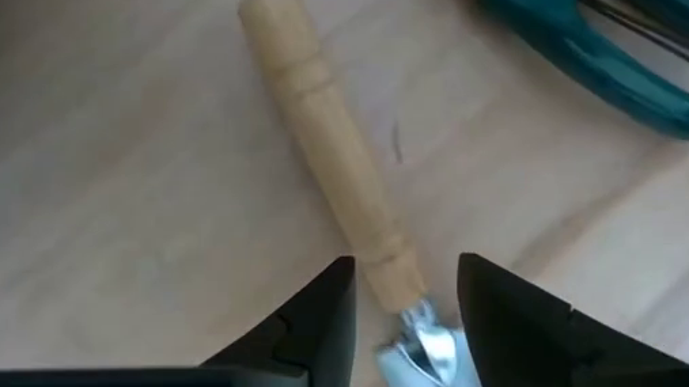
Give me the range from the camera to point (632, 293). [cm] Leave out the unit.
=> 14.9
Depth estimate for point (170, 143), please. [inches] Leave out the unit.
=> 4.8
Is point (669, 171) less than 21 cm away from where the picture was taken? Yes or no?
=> yes
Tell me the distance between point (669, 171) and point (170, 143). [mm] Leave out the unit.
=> 163
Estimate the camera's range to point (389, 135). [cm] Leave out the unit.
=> 13.1
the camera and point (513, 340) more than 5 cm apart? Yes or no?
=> yes
